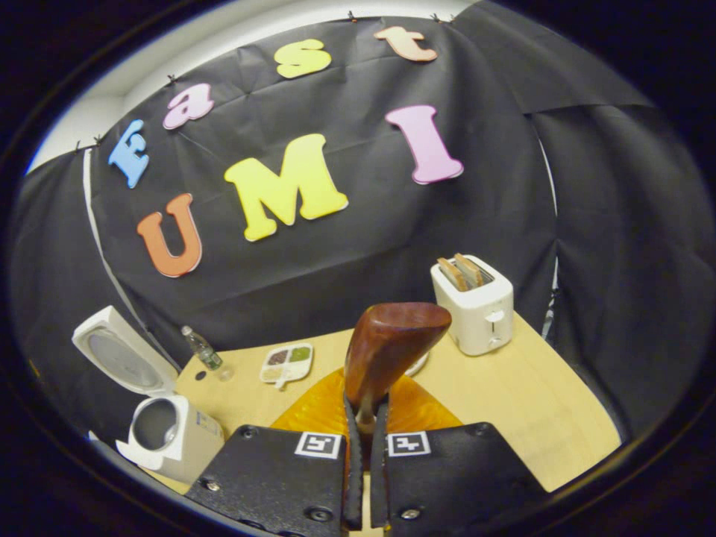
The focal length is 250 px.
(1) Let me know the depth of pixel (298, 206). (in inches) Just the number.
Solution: 28.7
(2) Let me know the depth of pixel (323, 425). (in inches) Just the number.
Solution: 3.1
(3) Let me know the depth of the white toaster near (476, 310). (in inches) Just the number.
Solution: 15.1
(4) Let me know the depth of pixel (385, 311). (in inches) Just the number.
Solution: 3.2
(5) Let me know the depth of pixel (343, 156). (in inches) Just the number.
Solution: 26.6
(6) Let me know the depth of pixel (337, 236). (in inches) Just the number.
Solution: 29.3
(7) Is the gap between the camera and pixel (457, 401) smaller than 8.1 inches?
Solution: No.
